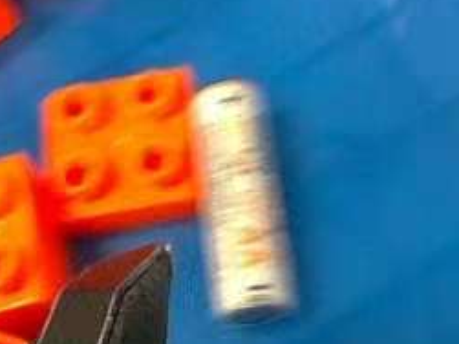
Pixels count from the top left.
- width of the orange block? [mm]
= 32
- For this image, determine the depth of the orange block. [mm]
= 152
